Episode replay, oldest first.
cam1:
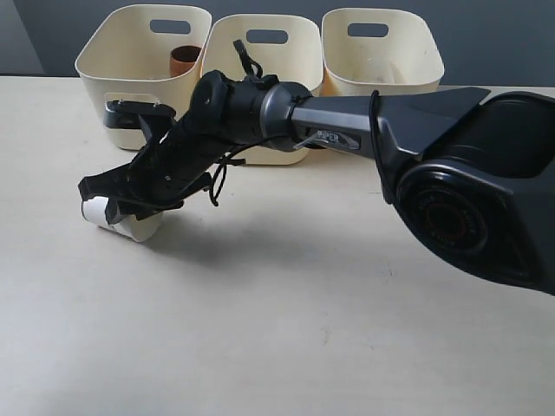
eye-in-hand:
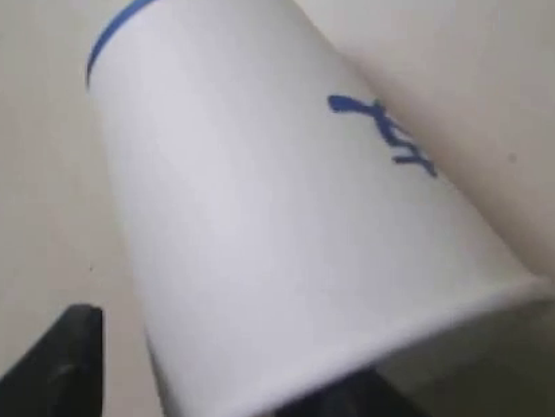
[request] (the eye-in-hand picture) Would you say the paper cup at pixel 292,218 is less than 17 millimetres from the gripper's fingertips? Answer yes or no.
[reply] no
